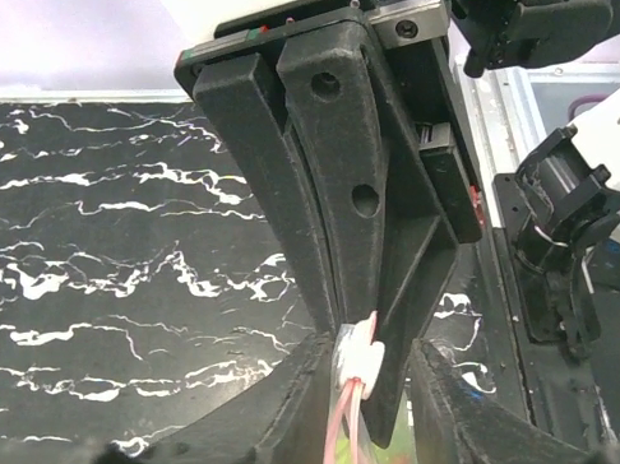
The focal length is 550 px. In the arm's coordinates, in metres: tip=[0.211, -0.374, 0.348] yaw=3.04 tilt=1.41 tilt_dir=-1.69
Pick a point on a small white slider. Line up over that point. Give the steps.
Small white slider: at (359, 348)
Where the gripper would land: (364, 366)
Offset right in the image ≈ -0.002 m
Offset up in the image ≈ 0.006 m
Image right, in the arm's axes = (cos(yaw), sin(yaw)) = (cos(3.04), sin(3.04)) = (-0.995, 0.101)
Image up, in the arm's axes = (-sin(yaw), cos(yaw)) = (-0.101, -0.995)
Move = offset right × image right + offset up × image up = -0.002 × (-0.995, 0.101) + 0.006 × (-0.101, -0.995) = (0.001, -0.006) m
New position = tip + move = (0.211, -0.374) + (0.001, -0.006) = (0.212, -0.380) m
Length of the move = √(0.001² + (-0.006)²) = 0.006 m
Lined up before the move (within 0.02 m)? 0.006 < 0.02, so yes
